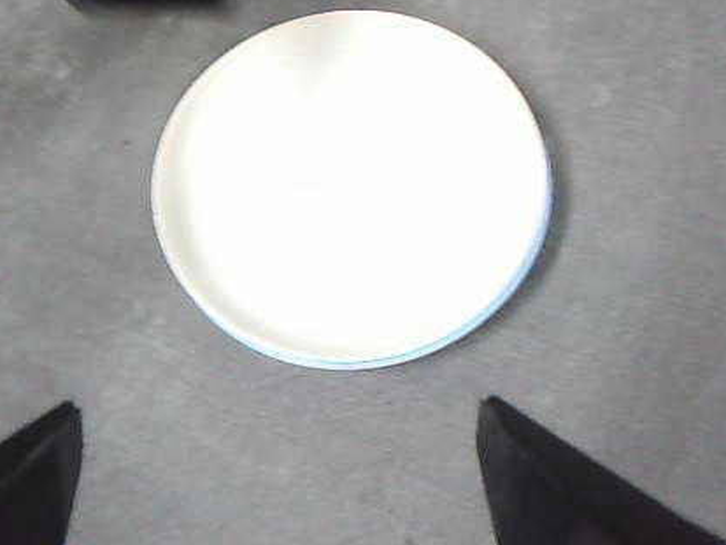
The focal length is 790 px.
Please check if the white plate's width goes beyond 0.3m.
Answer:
no
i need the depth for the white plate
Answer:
around 0.442m
